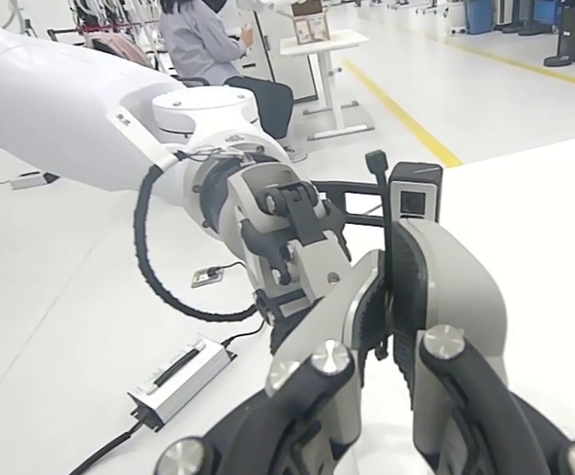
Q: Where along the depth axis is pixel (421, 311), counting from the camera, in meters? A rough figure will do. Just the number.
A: 0.1
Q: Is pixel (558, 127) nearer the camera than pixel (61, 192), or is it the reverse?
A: pixel (558, 127)
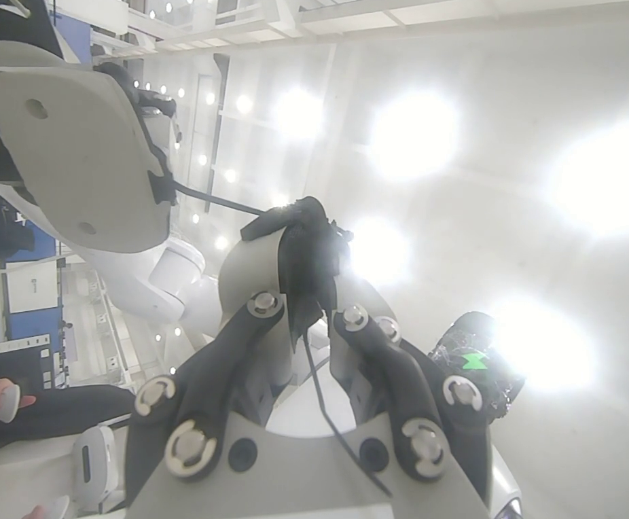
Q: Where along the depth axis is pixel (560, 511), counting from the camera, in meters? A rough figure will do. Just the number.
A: 4.5
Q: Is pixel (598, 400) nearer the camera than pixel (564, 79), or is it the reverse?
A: pixel (564, 79)
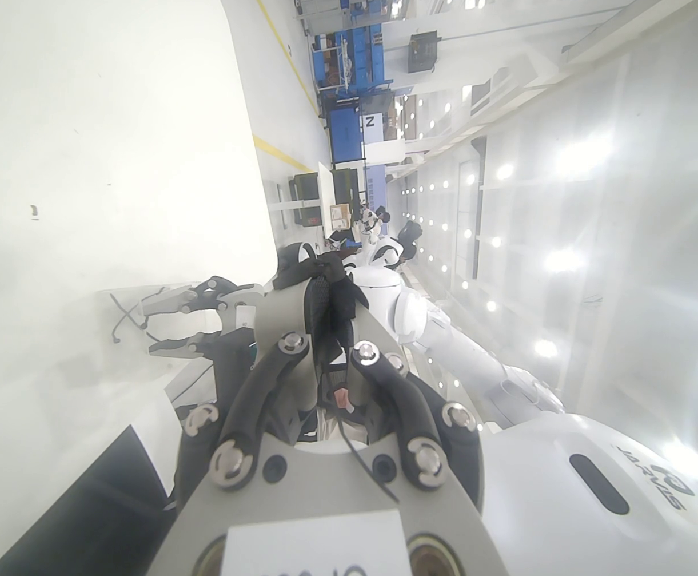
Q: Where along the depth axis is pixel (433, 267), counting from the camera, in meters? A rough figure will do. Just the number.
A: 6.9
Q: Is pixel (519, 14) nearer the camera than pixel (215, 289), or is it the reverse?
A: pixel (215, 289)
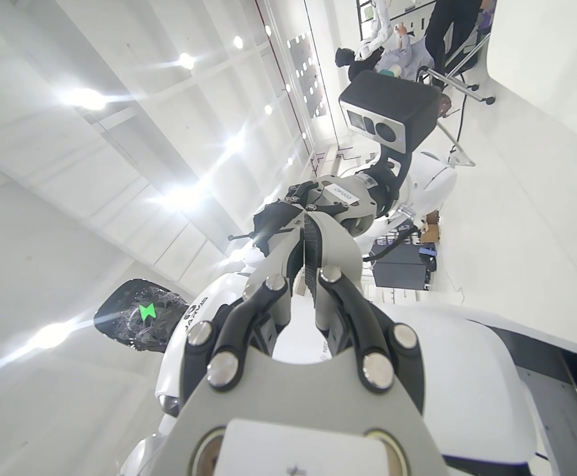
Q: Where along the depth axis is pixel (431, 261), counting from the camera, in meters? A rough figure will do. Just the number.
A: 4.2
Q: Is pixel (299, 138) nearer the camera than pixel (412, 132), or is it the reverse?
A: pixel (412, 132)
